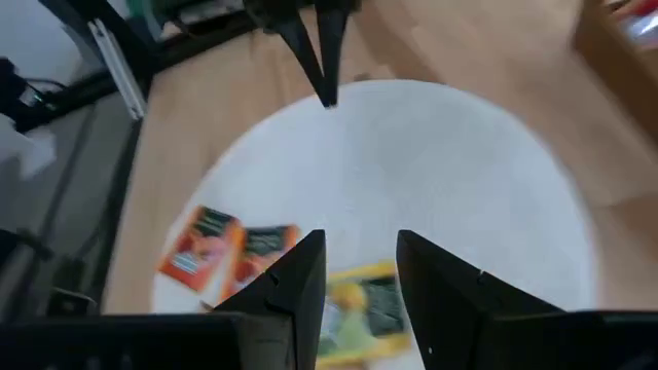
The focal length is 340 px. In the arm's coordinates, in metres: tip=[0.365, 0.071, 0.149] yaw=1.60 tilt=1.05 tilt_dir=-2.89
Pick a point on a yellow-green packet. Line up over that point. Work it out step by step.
Yellow-green packet: pixel (360, 303)
Spot straight below the gripper: (430, 340)
Error right in the image ≈ -0.044 m
Error up in the image ≈ 0.027 m
Image right, in the arm's axes = (cos(yaw), sin(yaw)) = (cos(1.60), sin(1.60)) = (-0.029, 1.000)
Image up, in the arm's axes = (-sin(yaw), cos(yaw)) = (-1.000, -0.029)
Move = error right × image right + error up × image up = -0.044 × (-0.029, 1.000) + 0.027 × (-1.000, -0.029) = (-0.026, -0.045) m
New position = tip + move = (0.365, 0.071) + (-0.026, -0.045) = (0.339, 0.026) m
Distance to move = √((-0.026)² + (-0.045)²) = 0.052 m
Lined up before the move (within 0.02 m)? 0.052 ≥ 0.02, so no
